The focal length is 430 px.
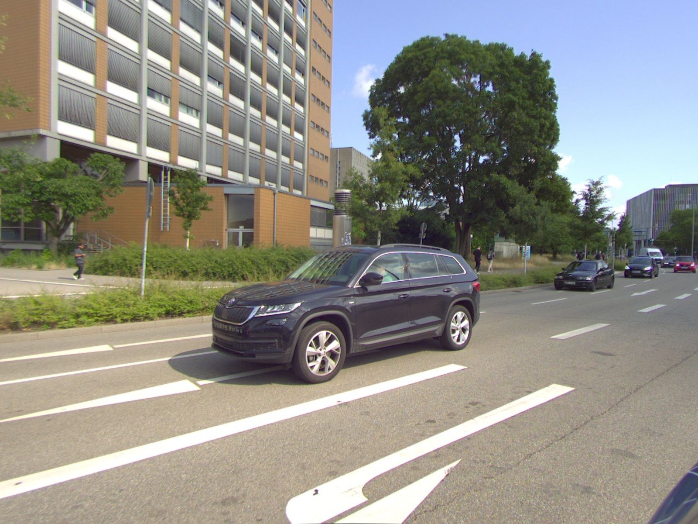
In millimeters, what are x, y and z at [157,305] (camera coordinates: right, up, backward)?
(-4227, -909, -9616)

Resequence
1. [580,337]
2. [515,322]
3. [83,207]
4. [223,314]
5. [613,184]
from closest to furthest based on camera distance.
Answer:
1. [223,314]
2. [580,337]
3. [515,322]
4. [83,207]
5. [613,184]

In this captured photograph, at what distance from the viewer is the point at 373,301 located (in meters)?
5.83

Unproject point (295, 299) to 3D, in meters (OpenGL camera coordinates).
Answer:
(-0.61, -0.41, -4.97)

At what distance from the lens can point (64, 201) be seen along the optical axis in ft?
76.7

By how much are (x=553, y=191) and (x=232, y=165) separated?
2986 cm

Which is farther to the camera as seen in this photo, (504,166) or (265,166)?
(265,166)

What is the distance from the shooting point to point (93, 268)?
67.3ft

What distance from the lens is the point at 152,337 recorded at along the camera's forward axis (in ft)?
26.2

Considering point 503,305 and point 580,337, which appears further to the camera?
point 503,305

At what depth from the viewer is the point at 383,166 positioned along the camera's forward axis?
553 inches

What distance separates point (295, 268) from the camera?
670 cm

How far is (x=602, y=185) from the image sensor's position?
1194 inches

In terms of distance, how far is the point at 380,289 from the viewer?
5.86 meters

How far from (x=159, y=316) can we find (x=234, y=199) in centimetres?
1959

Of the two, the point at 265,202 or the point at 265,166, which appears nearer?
the point at 265,202

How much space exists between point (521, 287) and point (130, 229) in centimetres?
2424

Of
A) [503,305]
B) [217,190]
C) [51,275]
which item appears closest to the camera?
[503,305]

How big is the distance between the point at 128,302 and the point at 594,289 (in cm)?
1873

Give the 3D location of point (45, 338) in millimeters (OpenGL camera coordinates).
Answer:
(-5515, -1332, -7954)

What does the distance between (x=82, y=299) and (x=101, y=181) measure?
60.4ft

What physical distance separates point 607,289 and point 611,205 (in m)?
14.3

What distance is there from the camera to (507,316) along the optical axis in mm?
10849
